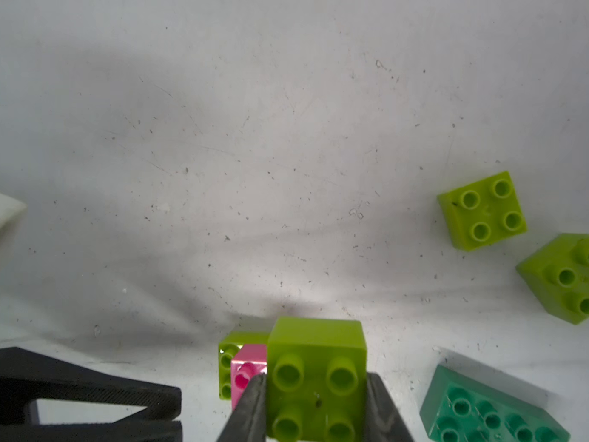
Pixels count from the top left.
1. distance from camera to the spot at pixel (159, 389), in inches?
5.9 in.
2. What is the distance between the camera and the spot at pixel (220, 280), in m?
0.189 m.
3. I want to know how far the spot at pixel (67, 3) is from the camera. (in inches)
8.5 in.
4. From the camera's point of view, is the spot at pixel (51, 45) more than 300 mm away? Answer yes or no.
No.
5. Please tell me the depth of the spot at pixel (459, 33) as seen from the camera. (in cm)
16.2 cm.
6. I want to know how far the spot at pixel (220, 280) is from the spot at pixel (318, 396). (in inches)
4.6 in.
